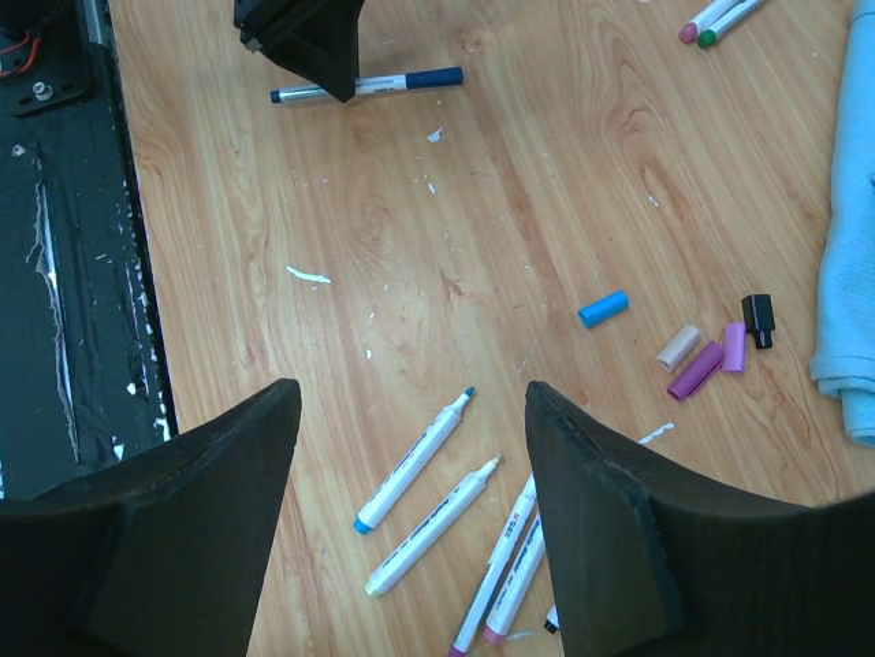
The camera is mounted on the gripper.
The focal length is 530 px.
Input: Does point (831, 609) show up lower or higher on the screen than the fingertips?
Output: Point (831, 609) is lower in the image.
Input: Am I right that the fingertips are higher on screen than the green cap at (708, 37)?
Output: No.
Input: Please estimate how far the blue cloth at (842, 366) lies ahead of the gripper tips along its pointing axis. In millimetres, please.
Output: Close to 93 mm.
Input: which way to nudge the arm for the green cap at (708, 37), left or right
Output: Right, as far as I can tell.
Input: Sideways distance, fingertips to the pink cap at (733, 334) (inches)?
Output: 7.5 in right, approximately.
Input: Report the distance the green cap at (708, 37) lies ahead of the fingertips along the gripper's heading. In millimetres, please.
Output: 320 mm.
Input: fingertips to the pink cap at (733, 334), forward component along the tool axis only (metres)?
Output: 0.125 m ahead.
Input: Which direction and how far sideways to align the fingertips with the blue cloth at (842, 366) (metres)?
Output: Estimate: 0.237 m right.
